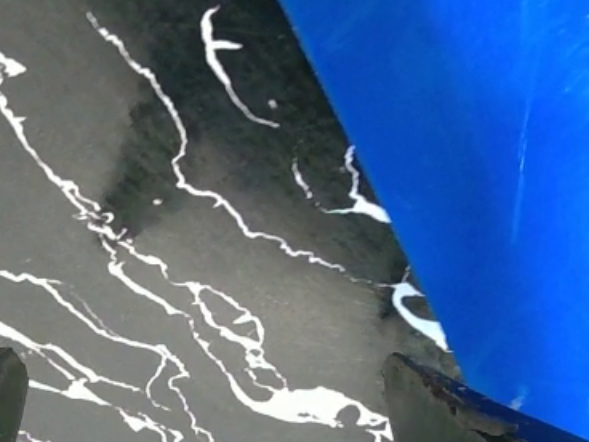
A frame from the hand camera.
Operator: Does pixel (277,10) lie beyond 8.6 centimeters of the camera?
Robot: Yes.
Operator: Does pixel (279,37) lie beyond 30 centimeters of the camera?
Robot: No.
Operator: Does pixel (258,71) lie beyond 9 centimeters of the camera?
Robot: Yes.
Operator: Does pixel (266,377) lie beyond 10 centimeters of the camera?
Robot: Yes.
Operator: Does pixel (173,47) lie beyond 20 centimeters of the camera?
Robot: No.
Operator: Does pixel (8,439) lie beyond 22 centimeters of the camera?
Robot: No.
